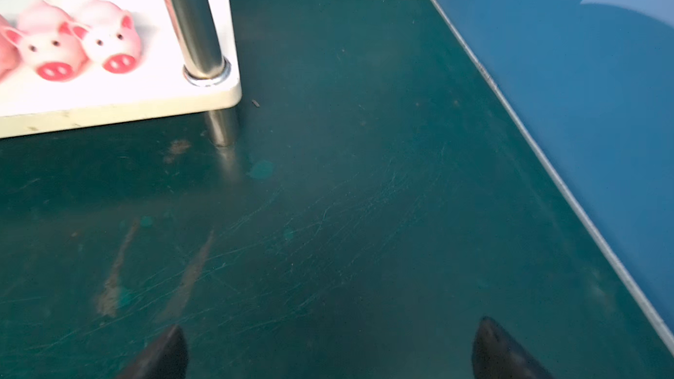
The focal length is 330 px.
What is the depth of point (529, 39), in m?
0.31
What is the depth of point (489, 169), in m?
0.28
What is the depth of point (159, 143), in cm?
25.7
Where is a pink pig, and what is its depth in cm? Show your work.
Position in the image: (103, 27)
Endpoints: (92, 61), (125, 11)
Size in pixels = √((125 - 92)² + (61 - 11)²) = 60 px
Real size ≈ 3.4 cm
Depth = focal length · real size / size in pixels = 330 · 3.4 / 60 = 18.7 cm
